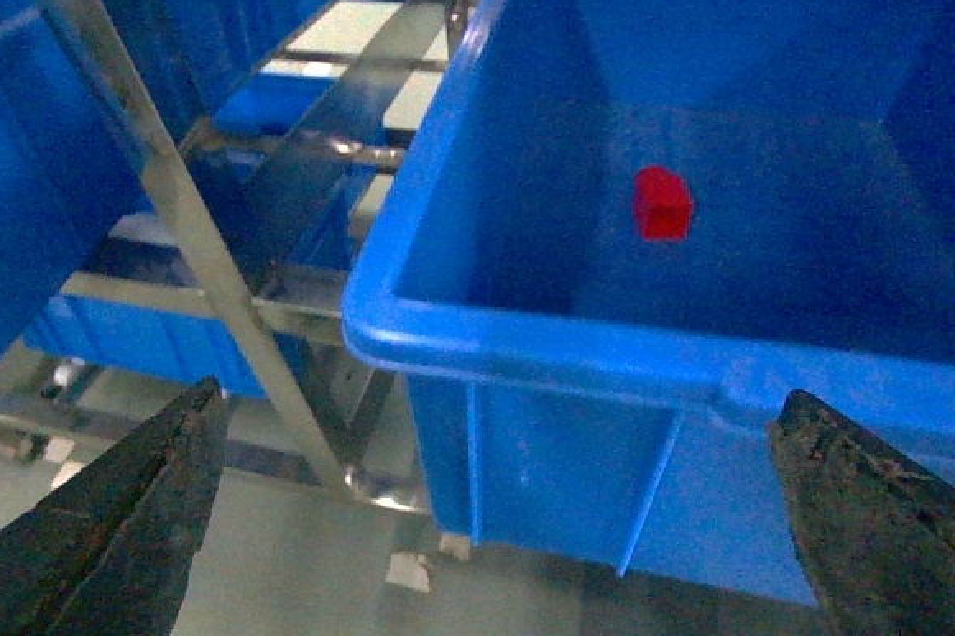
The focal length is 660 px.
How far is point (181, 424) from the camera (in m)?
0.09
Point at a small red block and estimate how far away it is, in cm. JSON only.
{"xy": [663, 202], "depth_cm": 46.5}
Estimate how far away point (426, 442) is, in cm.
27.7
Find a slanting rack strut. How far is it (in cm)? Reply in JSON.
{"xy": [150, 158], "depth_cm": 36.2}
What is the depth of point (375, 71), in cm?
69.4
